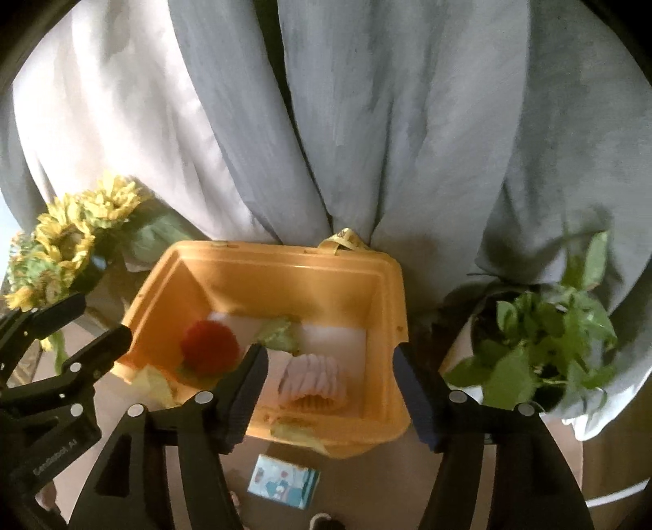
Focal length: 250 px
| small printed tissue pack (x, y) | (x=283, y=480) |
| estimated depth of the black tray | Not in view. |
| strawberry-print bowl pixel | Not in this picture. |
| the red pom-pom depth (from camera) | 274 mm. |
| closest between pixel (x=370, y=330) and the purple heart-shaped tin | Not in frame. |
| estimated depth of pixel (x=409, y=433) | 269 mm. |
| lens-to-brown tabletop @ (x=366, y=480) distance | 228 mm. |
